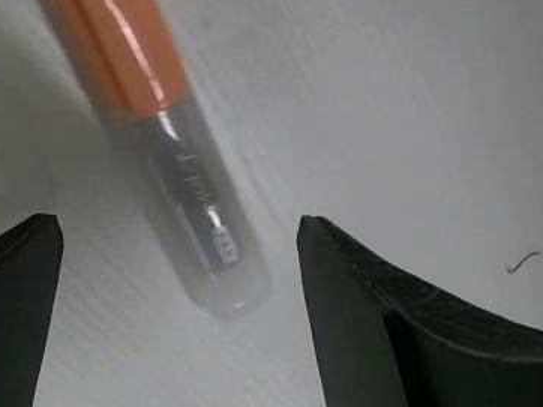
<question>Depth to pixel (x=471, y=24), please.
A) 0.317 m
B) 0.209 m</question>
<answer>B) 0.209 m</answer>
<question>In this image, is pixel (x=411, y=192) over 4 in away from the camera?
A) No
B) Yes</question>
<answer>B) Yes</answer>
